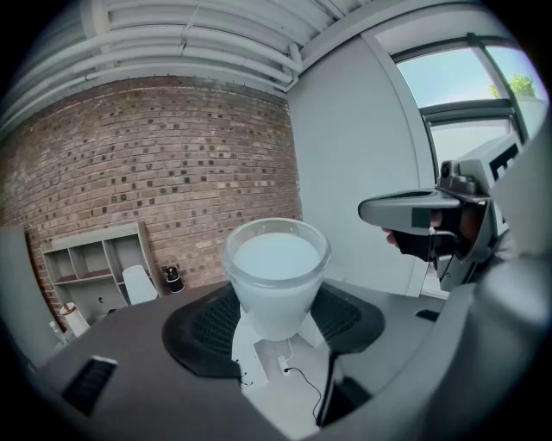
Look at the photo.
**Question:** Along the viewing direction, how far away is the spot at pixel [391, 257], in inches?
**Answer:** About 31.1 inches.

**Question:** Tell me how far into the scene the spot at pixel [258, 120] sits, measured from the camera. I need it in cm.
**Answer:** About 102.0 centimeters.

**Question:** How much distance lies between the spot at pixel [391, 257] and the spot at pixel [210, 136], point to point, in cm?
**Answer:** About 165.9 centimeters.

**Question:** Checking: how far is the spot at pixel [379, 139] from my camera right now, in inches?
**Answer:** About 28.4 inches.

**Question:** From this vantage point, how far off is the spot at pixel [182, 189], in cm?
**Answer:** About 75.0 centimeters.

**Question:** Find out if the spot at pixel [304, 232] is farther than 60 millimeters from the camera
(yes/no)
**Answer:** Yes.

